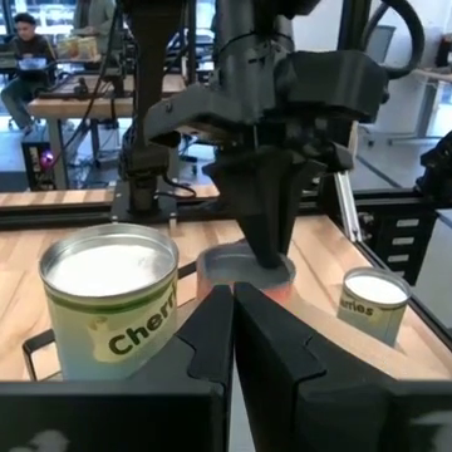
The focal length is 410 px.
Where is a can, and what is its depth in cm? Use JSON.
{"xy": [108, 268], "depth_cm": 19.6}
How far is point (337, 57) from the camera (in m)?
0.240
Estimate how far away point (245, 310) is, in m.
0.088
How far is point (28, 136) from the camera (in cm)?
282.6
